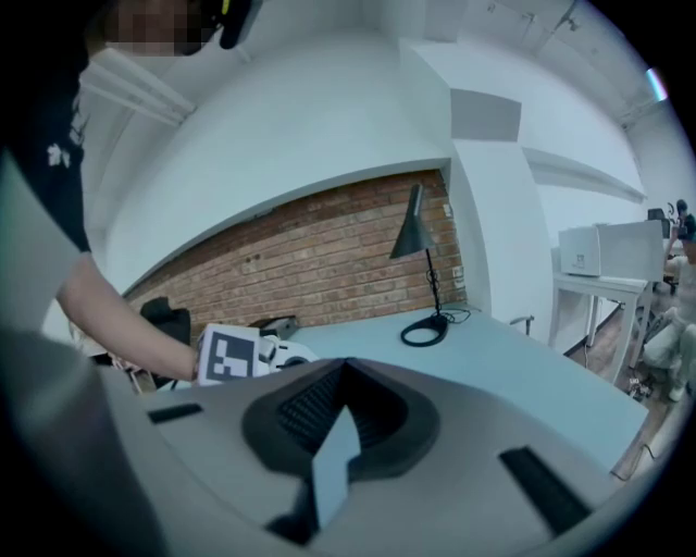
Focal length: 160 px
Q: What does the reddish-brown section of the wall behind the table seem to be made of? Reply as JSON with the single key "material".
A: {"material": "brick"}
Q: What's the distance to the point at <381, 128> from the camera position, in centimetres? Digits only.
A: 57.0
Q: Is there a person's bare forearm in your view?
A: Yes, on the left.
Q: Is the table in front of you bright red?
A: No, it's pale blue.
